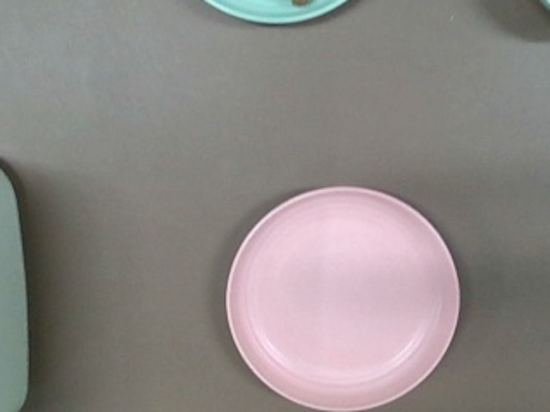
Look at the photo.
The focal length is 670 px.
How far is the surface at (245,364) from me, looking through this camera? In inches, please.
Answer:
23.7 in.
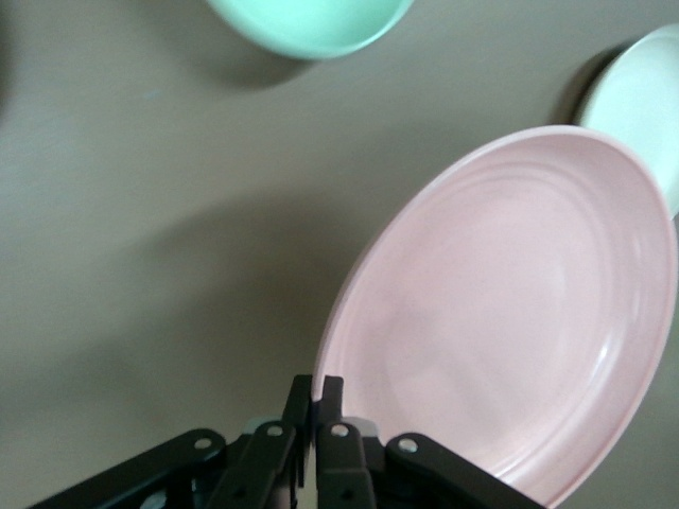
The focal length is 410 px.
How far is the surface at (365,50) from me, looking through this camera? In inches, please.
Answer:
11.2 in.
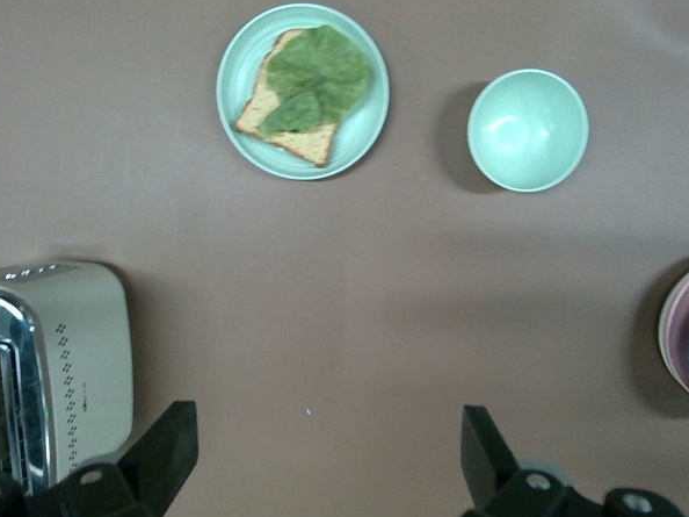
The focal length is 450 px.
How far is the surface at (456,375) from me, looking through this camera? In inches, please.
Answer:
23.1 in.
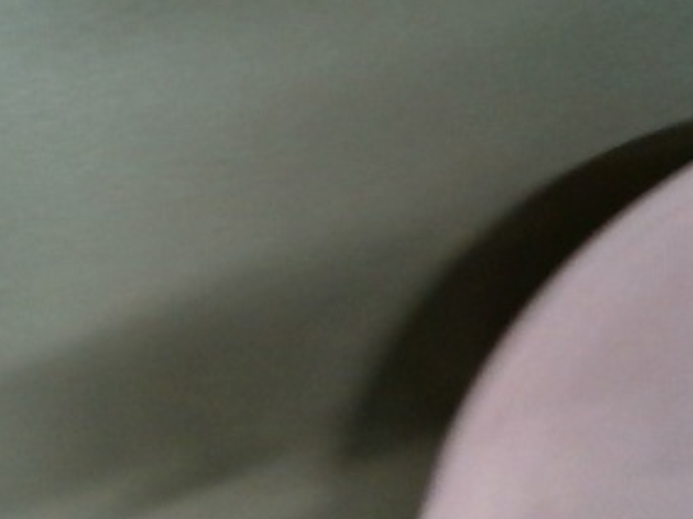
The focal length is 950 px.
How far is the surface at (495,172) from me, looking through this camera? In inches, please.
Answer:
7.3 in.
